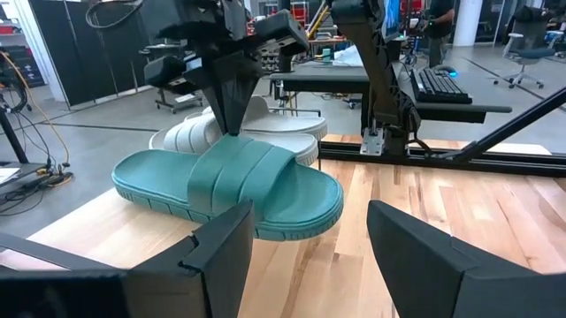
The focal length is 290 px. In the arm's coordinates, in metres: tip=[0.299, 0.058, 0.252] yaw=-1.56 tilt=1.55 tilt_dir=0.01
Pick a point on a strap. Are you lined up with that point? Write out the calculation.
Strap: at (236, 145)
Where the gripper would land if lowered vertically: below the picture
Gap right in the picture ≈ -0.061 m
Gap up in the picture ≈ 0.179 m
Picture right, in the arm's axes = (cos(yaw), sin(yaw)) = (cos(-1.56), sin(-1.56)) = (0.011, -1.000)
Picture up, in the arm's axes = (-sin(yaw), cos(yaw)) = (1.000, 0.011)
Move = gap right * picture right + gap up * picture up = -0.061 * (0.011, -1.000) + 0.179 * (1.000, 0.011) = (0.178, 0.063) m
Goal = tip + move = (0.299, 0.058) + (0.178, 0.063) = (0.477, 0.121) m
Distance to move = sqrt(0.178^2 + 0.063^2) = 0.189 m
Lined up (within 0.02 m)? 0.189 >= 0.02, so no
